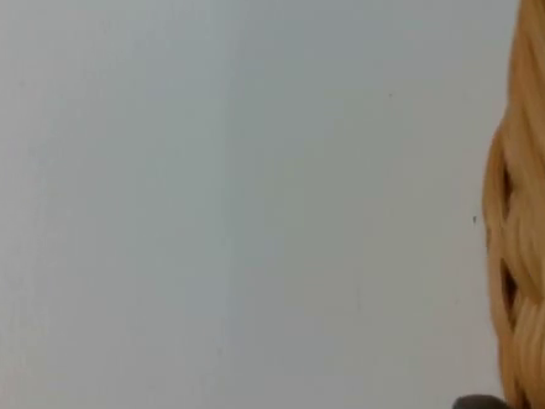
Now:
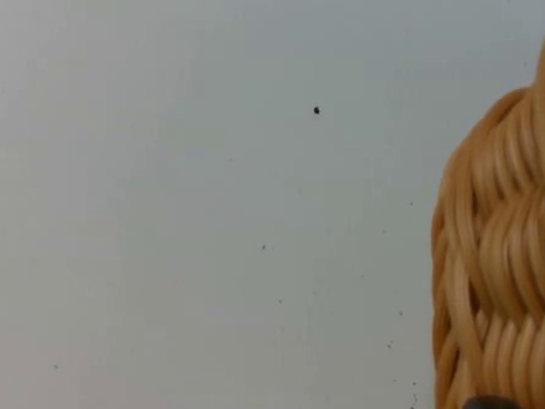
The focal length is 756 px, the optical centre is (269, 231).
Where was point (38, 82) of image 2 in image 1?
[97, 29]
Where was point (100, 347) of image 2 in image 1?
[282, 401]
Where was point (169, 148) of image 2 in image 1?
[311, 75]
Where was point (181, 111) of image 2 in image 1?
[314, 12]
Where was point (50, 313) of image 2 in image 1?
[198, 368]
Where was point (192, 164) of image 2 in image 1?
[350, 90]
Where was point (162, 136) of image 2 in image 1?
[296, 59]
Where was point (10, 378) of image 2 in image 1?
out of view
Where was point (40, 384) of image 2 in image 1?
out of view
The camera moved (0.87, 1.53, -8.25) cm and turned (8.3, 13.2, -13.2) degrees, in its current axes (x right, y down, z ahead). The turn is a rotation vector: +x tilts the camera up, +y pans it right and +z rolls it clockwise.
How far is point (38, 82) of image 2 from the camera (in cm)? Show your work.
Same point in image 1: (97, 29)
Lens distortion: small
Corrected for the turn = (97, 29) rotated by (-8.3, -13.2, 13.2) degrees = (-47, 76)
Shift in x = -47 - 38 = -85 px
Pixels from centre = -47 - 269 = -316 px
Depth = (focal length * move right - pixels from centre * move ahead) / shift = (756 * 0.87 - (-316) * (-8.25)) / (-85) = (657.72 - 2607) / (-85) = -1949.28 / (-85) = 22.9 cm
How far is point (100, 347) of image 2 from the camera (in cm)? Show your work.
Same point in image 1: (282, 401)
Lens distortion: small
Corrected for the turn = (282, 401) rotated by (-8.3, -13.2, 13.2) degrees = (47, 505)
Shift in y = 505 - 347 = 158 px
Pixels from centre = 505 - 231 = 274 px
Depth = (focal length * move down - pixels from centre * move ahead) / shift = (756 * 1.53 - 274 * (-8.25)) / 158 = (1156.68 - (-2260.5)) / 158 = 3417.18 / 158 = 21.6 cm
